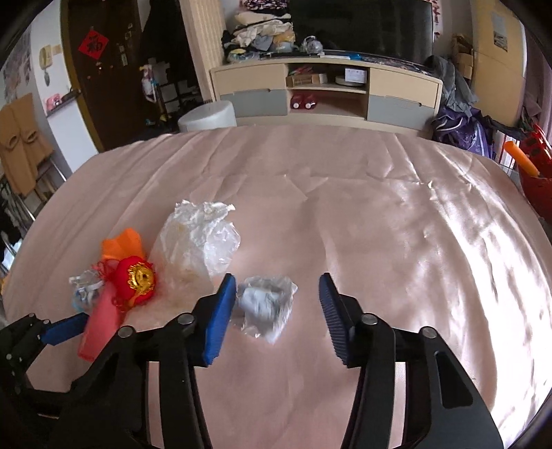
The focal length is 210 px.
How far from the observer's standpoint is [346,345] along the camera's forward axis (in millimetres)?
67

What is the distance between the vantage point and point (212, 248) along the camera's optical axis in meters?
0.12

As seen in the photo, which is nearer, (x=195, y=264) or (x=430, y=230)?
(x=195, y=264)

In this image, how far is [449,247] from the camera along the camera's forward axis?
14.5 cm

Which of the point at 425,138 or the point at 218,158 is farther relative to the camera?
the point at 425,138

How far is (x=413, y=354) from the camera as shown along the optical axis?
2.30 inches

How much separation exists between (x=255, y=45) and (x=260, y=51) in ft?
0.21

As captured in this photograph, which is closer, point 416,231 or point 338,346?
point 338,346

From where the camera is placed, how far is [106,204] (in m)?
0.24

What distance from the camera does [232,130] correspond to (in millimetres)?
342

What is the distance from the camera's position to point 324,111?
1219 mm

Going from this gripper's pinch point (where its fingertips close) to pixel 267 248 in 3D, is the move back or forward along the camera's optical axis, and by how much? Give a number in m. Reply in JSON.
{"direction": "forward", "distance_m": 0.039}

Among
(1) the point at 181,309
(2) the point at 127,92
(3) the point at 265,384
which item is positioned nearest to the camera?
(3) the point at 265,384

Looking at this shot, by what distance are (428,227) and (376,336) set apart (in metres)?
0.15

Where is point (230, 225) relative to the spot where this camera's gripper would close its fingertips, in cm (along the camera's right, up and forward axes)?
(-2.9, 3.7, 0.1)

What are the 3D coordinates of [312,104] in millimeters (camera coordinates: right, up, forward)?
(247, 817, 1238)

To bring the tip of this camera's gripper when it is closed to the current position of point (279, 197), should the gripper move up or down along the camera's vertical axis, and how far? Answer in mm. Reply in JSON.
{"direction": "up", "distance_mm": 65}

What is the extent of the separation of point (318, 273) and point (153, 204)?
19.9cm

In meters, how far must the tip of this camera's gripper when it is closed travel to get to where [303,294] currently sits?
0.02

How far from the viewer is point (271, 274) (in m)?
0.15

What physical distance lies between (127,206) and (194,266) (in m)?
0.18

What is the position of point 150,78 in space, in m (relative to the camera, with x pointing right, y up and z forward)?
(-1.167, 1.386, 1.360)

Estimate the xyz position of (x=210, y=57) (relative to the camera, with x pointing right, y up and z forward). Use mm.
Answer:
(-433, 1124, 1026)

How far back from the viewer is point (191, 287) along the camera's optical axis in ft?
0.44

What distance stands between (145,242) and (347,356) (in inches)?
7.82

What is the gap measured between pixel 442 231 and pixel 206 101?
4.885 ft

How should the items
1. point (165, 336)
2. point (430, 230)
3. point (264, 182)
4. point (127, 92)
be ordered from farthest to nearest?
point (127, 92)
point (264, 182)
point (430, 230)
point (165, 336)
